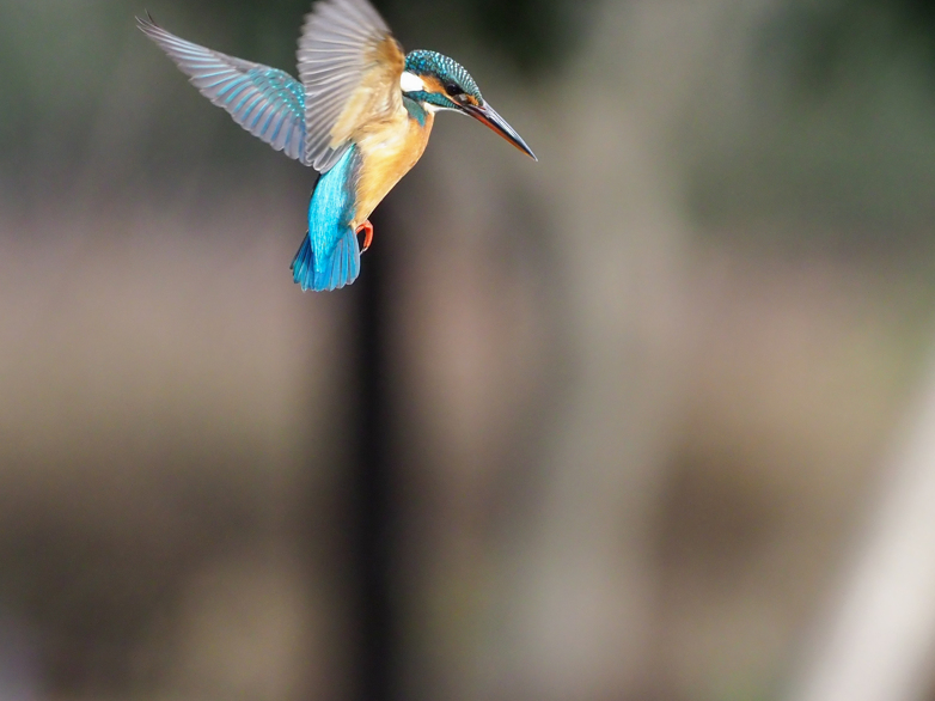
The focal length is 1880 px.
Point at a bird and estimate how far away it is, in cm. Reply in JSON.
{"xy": [338, 116], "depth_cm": 80.8}
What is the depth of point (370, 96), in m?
0.81
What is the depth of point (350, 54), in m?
0.78
